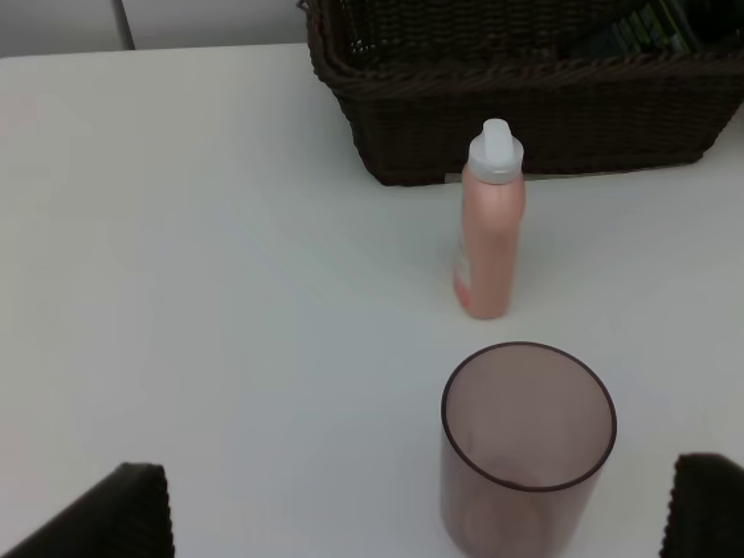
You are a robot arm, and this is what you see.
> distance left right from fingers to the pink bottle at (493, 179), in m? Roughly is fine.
right: 0.05 m
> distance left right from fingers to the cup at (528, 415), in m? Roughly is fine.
right: 0.06 m
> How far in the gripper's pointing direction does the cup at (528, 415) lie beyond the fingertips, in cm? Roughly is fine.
21 cm
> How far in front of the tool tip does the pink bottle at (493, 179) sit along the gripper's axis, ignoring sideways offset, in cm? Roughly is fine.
29 cm
